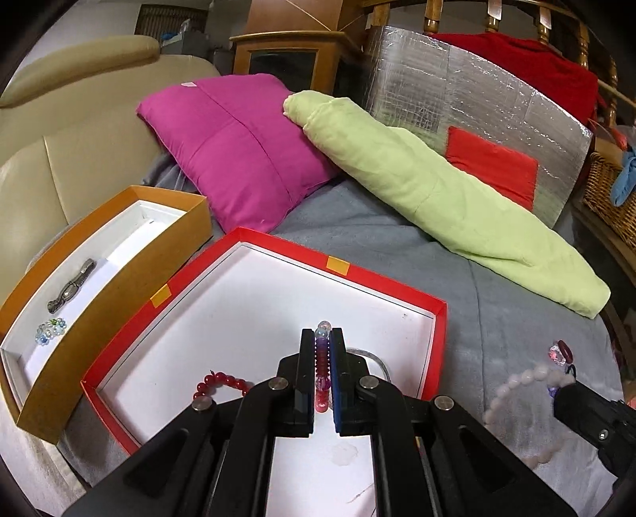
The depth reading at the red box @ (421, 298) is 24.1 centimetres.
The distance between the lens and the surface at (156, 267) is 23.1 centimetres.
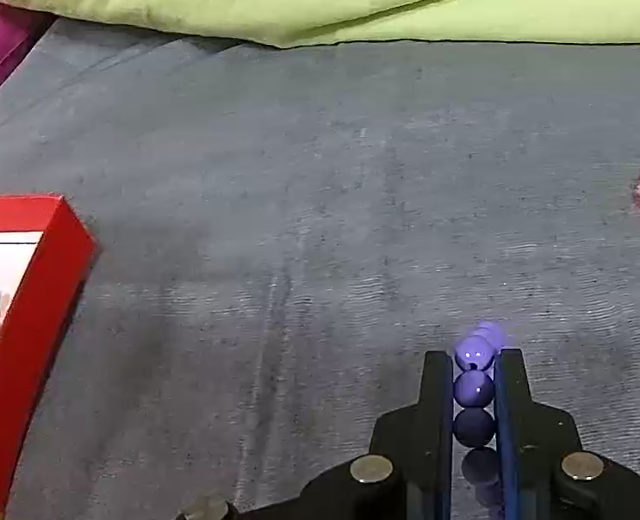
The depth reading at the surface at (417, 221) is 21.9 centimetres.
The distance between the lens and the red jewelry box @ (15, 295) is 17.9 centimetres.
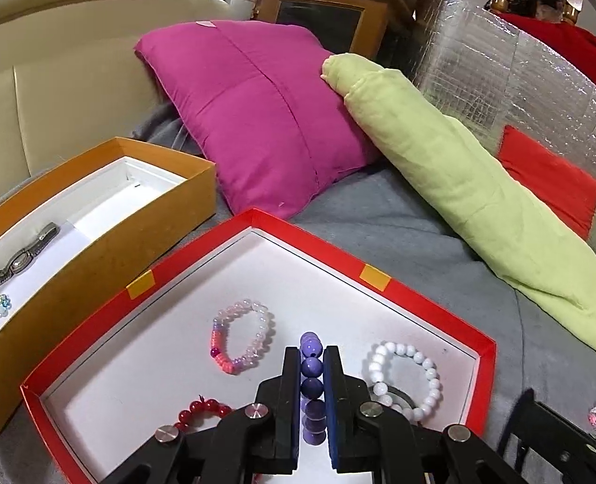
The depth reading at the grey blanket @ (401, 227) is 34.0 centimetres.
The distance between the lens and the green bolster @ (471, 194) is 33.2 centimetres.
